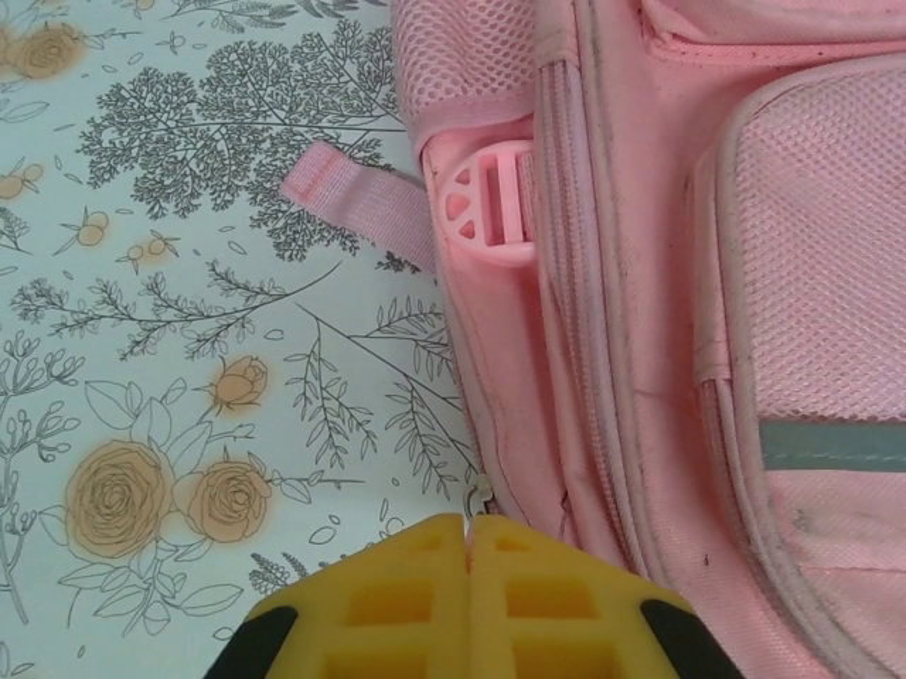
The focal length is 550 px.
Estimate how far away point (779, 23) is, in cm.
12.9
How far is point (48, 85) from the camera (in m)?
0.240
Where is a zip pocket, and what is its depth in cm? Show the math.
Position in the image: (800, 201)
Edges: (799, 74), (799, 628)
Size in the image = 628 - 74 = 554 px
Real size ≈ 12.0 cm
Distance = focal length × real size / size in the image = 550 × 12.0 / 554 = 11.9 cm
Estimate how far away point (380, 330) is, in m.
0.191
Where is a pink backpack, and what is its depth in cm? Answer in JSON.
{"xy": [666, 180], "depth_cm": 13.5}
